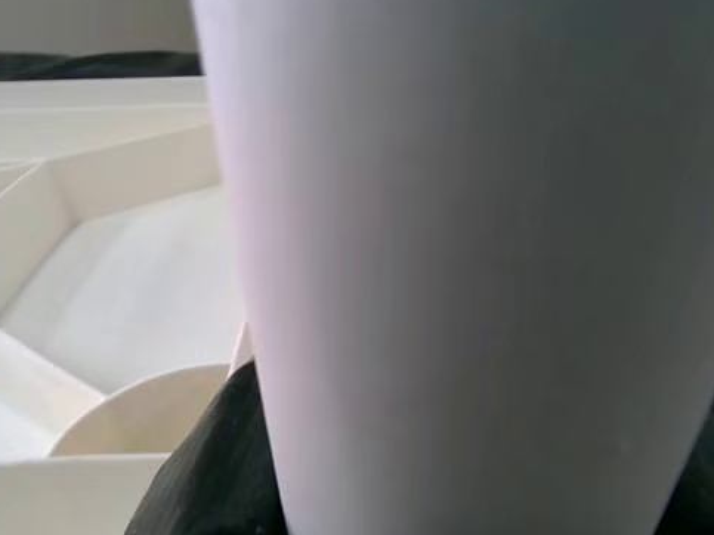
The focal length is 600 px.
Question: How far away from the viewer does the surface at (611, 280) sit?
Answer: 43 millimeters

Question: Is the surface at (271, 460) further away from the camera than the surface at (308, 64)? Return a boolean.
Answer: true

Question: As seen in the photo, which lies farther from the camera: the surface at (80, 319) or the surface at (308, 11)?
Answer: the surface at (80, 319)

